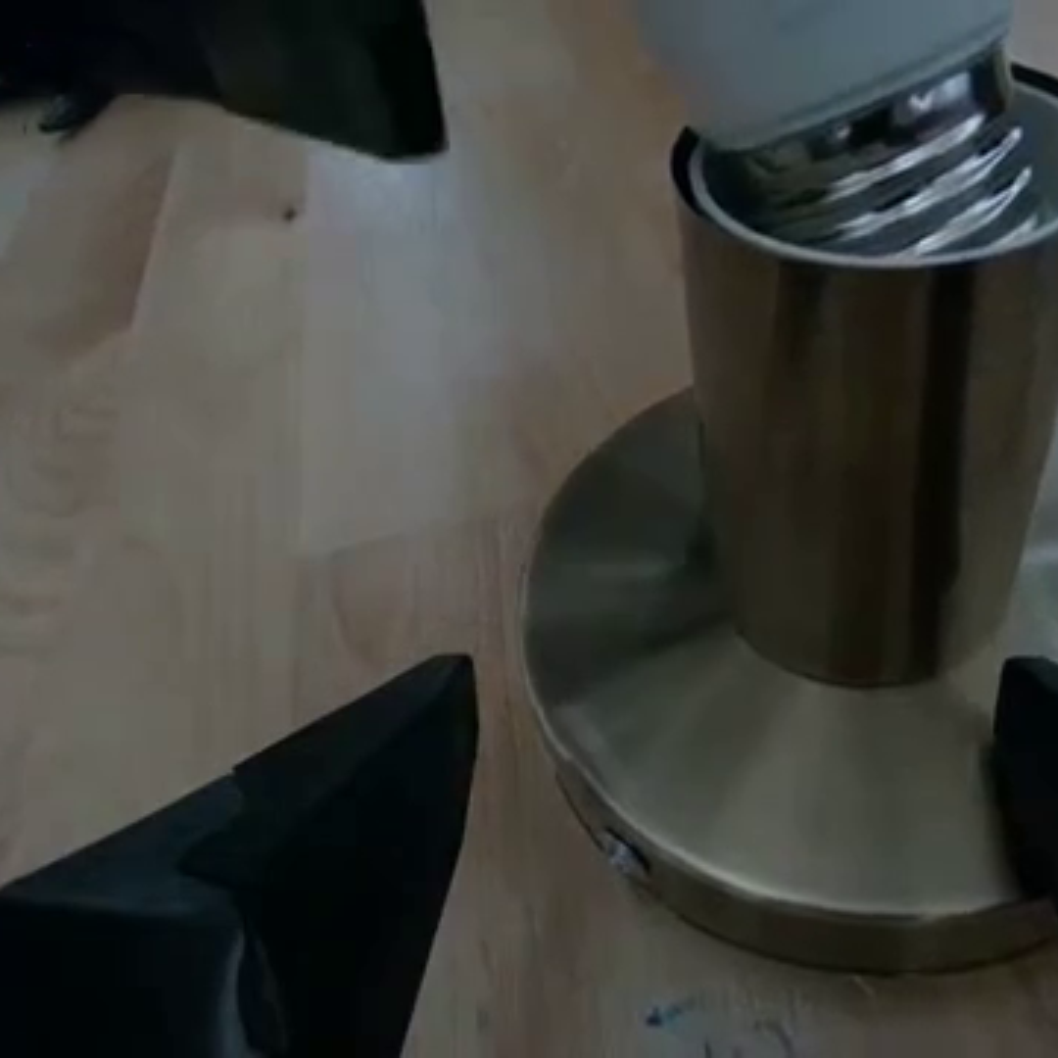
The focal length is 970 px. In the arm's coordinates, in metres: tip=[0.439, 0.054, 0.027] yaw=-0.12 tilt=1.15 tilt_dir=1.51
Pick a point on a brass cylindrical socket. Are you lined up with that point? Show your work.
Brass cylindrical socket: at (889, 415)
Going straight down, the gripper lands at: (758, 784)
Offset right in the image ≈ 0.017 m
Offset up in the image ≈ 0.014 m
Image right, in the arm's axes = (cos(yaw), sin(yaw)) = (cos(-0.12), sin(-0.12)) = (0.993, -0.120)
Image up, in the arm's axes = (-sin(yaw), cos(yaw)) = (0.120, 0.993)
Move = offset right * image right + offset up * image up = 0.017 * (0.993, -0.120) + 0.014 * (0.120, 0.993) = (0.019, 0.012) m
Target = tip + move = (0.439, 0.054) + (0.019, 0.012) = (0.458, 0.066) m
Length of the move = sqrt(0.019^2 + 0.012^2) = 0.022 m
Lined up (within 0.02 m)? 0.022 >= 0.02, so no
